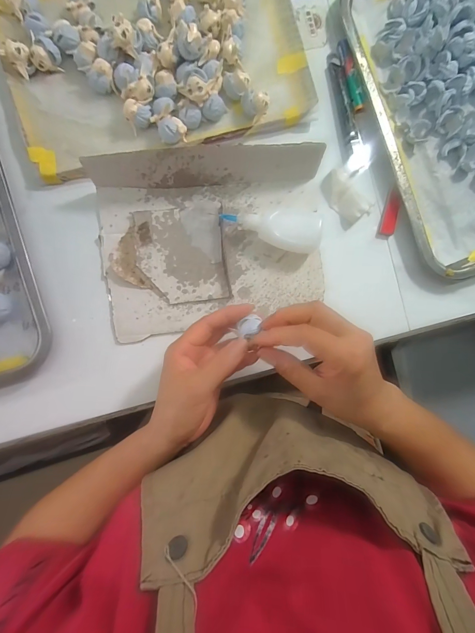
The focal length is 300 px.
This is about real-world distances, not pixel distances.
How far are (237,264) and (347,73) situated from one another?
9.70 inches

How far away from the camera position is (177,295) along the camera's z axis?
0.326 meters

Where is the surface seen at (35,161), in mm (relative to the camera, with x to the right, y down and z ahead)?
(-205, -157, 309)

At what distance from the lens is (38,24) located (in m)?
0.298

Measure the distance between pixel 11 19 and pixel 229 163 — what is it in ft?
0.892

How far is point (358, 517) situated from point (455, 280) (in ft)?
0.888

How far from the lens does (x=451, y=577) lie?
0.596ft

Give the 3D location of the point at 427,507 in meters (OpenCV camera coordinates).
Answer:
(0.151, 0.152, 0.242)

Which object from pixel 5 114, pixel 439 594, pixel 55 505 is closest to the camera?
pixel 439 594

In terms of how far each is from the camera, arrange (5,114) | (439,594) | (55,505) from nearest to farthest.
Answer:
(439,594) → (55,505) → (5,114)

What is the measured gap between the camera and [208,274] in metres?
0.329

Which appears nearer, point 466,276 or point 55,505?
point 55,505

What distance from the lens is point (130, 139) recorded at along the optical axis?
0.325 meters

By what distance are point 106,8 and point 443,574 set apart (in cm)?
56.7

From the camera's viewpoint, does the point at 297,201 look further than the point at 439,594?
Yes

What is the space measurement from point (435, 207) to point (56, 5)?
18.34 inches

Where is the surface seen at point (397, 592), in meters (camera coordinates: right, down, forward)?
(0.094, 0.162, 0.179)

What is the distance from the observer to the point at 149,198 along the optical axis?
32.6 cm

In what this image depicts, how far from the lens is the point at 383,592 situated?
0.592 ft

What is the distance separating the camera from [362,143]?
0.342 meters

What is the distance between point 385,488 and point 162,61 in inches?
17.20

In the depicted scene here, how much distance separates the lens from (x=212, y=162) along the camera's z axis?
299 mm

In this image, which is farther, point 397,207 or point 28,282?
point 397,207
